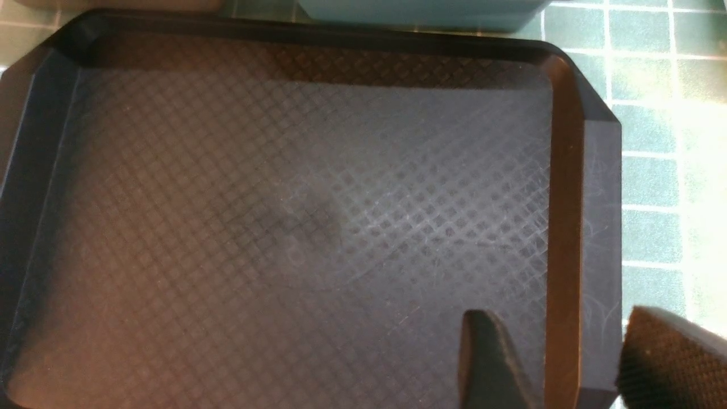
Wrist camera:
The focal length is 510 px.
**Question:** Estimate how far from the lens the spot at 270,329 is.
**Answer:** around 34.4 centimetres

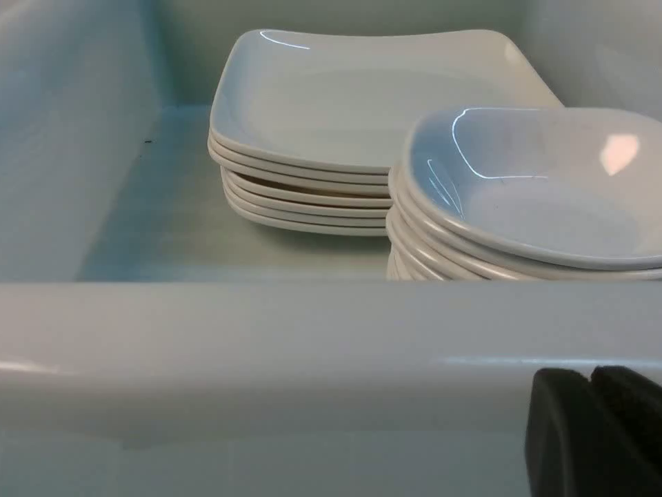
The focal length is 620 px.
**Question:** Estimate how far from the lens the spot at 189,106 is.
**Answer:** around 59.5 centimetres

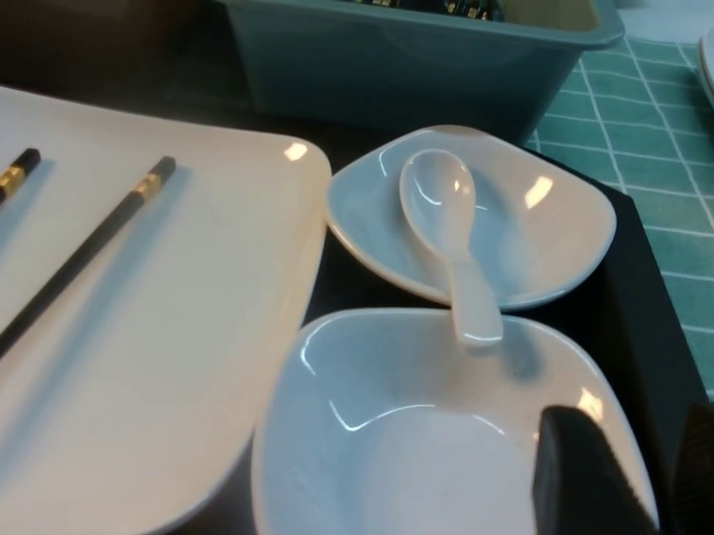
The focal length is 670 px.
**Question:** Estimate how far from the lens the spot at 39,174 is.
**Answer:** around 34.6 centimetres

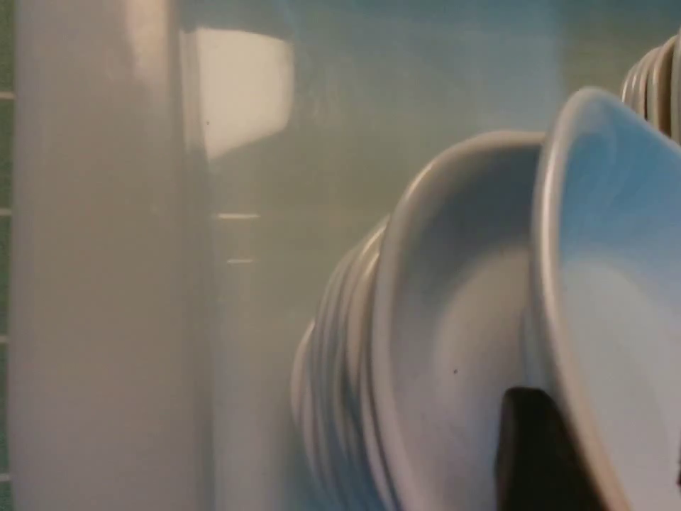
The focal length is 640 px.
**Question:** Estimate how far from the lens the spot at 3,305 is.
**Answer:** around 24.3 centimetres

